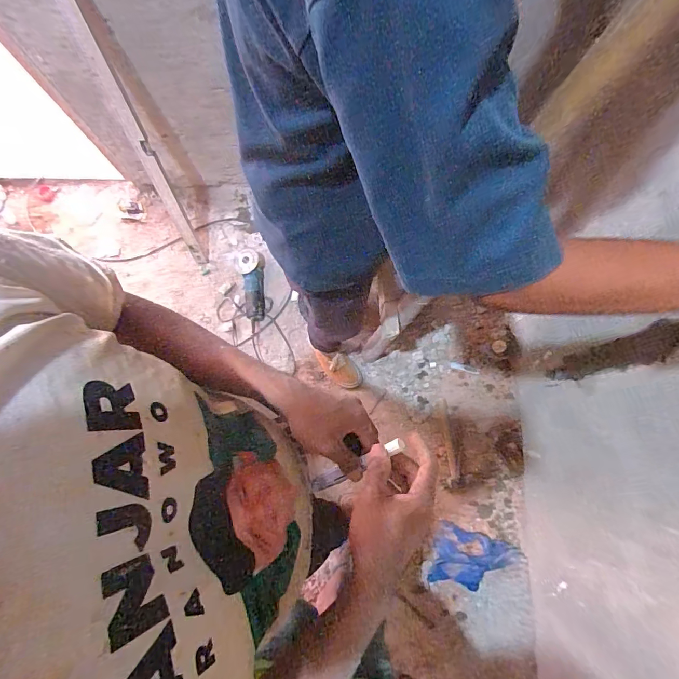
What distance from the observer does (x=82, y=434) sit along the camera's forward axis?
215 mm

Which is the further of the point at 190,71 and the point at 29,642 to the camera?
the point at 190,71

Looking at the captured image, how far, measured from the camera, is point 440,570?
1.259 meters

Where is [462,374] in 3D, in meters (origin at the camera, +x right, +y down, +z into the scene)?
(0.445, 0.125, 1.441)

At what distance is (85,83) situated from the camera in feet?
3.483

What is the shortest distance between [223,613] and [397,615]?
1.412 metres

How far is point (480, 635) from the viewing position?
1272 mm

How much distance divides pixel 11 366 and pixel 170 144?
4.745 feet

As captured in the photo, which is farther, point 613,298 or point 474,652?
point 474,652

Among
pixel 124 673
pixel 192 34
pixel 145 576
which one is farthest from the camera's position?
pixel 192 34

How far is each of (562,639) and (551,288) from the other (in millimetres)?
1298

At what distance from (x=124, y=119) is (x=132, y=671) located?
1.330 metres

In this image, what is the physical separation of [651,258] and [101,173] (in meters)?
2.073

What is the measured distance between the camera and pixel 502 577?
50.14 inches

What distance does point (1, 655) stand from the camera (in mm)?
155

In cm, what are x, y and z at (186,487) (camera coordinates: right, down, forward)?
(-10.0, 9.7, 26.2)

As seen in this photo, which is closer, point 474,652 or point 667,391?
point 667,391

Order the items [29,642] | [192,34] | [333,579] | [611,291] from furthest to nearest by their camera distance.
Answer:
[192,34] → [333,579] → [611,291] → [29,642]

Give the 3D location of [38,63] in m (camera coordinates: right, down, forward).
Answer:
(-0.794, -0.727, 1.053)

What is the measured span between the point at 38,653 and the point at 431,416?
1.350m

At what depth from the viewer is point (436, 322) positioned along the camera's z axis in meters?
1.477

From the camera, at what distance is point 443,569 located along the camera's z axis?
1.254 metres

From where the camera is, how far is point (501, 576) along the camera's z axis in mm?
1276
